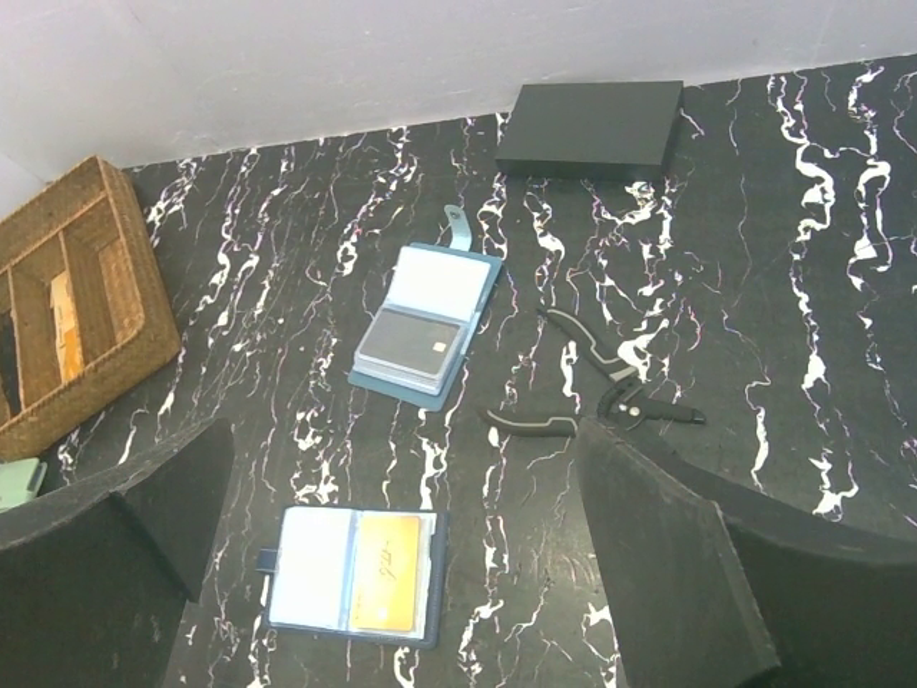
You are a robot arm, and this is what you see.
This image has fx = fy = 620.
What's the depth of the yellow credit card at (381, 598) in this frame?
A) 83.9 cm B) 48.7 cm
B) 48.7 cm
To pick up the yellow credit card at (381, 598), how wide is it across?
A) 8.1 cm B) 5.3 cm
B) 5.3 cm
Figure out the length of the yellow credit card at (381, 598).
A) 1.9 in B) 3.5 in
B) 3.5 in
